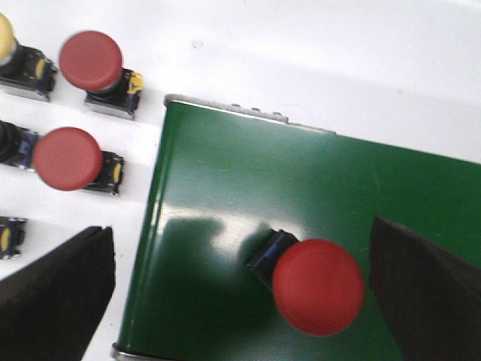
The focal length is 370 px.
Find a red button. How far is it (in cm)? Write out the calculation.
Pixel: (68, 154)
Endpoints: (40, 175), (96, 142)
Size in pixels = √((96 - 40)² + (175 - 142)²) = 65 px
Real size ≈ 3.7 cm
Depth = focal length · real size / size in pixels = 370 · 3.7 / 65 = 21.1 cm
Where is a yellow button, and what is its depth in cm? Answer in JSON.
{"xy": [7, 39], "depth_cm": 22.7}
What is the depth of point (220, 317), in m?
0.217
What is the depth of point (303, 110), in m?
0.317
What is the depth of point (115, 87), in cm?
25.5
